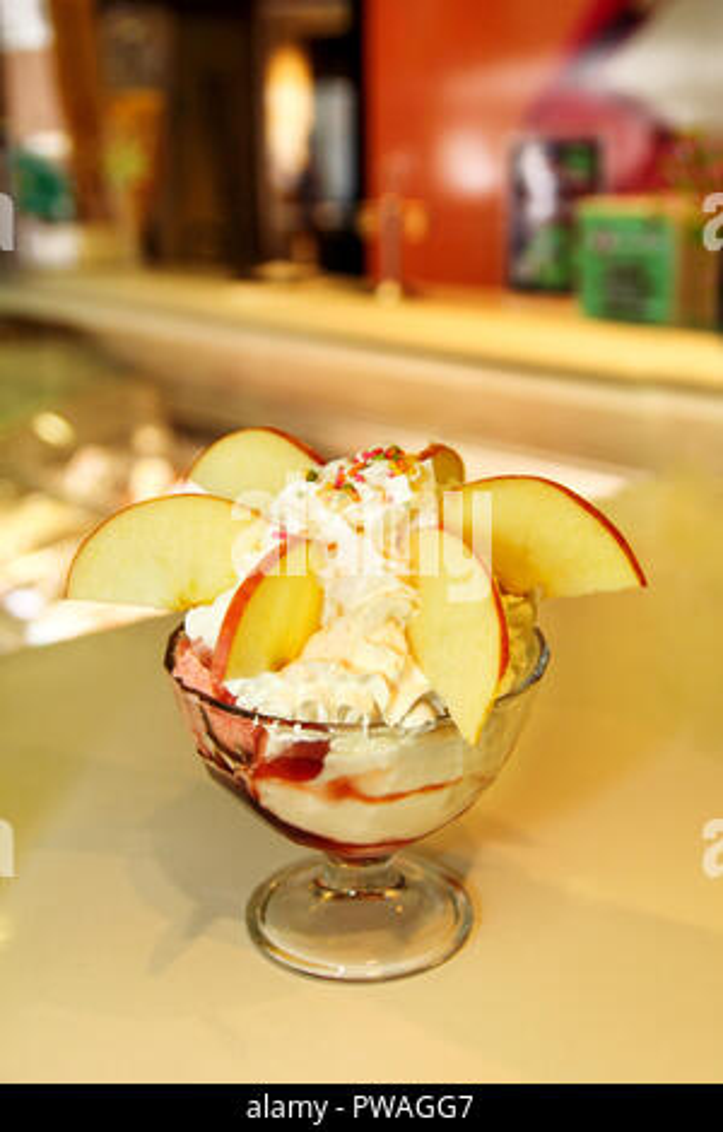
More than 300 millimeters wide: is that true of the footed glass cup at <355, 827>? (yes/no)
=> no
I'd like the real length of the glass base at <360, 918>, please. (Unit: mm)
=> 71 millimeters
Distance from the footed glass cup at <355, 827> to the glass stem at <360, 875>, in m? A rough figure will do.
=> 0.06 meters
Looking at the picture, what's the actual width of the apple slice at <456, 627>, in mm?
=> 28 millimeters
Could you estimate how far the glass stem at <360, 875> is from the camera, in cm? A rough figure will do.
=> 62 centimeters
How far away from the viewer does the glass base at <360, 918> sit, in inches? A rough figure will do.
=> 24 inches
